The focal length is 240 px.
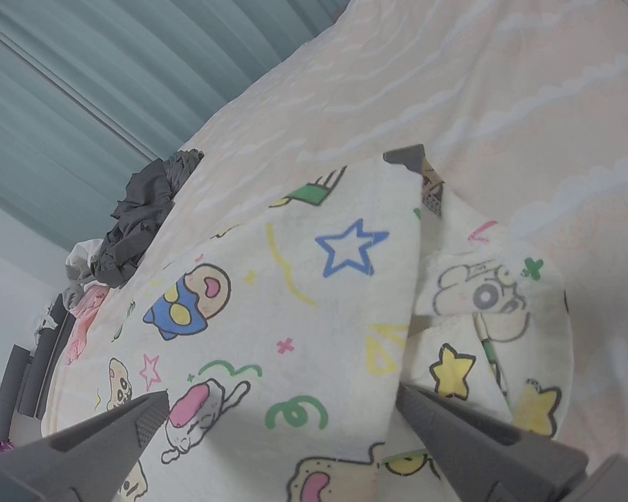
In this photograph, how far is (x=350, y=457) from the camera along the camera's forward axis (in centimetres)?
6.1

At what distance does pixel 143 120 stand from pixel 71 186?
2.948 ft

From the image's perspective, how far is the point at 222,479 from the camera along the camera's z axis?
66 mm

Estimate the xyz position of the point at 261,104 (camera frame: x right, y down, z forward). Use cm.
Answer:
(-12.3, -38.1, 56.4)

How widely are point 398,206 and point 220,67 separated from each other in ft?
4.98

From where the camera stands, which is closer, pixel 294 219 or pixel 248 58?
pixel 294 219

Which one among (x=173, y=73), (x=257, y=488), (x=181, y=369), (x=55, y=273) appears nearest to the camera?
(x=257, y=488)

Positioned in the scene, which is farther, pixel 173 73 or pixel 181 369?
pixel 173 73

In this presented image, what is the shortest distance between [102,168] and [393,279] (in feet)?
6.74

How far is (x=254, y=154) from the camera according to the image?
348 mm

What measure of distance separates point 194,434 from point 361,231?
11.5 centimetres

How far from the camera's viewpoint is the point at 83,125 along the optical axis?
104.2 cm

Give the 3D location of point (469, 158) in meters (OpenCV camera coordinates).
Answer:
(0.101, -0.060, 0.140)

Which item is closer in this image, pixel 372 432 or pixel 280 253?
pixel 372 432

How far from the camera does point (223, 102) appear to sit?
4.088 ft

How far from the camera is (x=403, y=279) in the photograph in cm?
8.5

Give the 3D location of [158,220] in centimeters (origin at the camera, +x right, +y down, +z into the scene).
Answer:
(-35.6, -7.8, 48.4)

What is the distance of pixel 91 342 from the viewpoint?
40.1 cm

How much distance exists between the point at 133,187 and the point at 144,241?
0.21m

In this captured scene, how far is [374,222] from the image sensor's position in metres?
0.09

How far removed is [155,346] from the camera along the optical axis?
0.12 metres

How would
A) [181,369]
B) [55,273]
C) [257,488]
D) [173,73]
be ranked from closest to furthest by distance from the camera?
[257,488], [181,369], [173,73], [55,273]
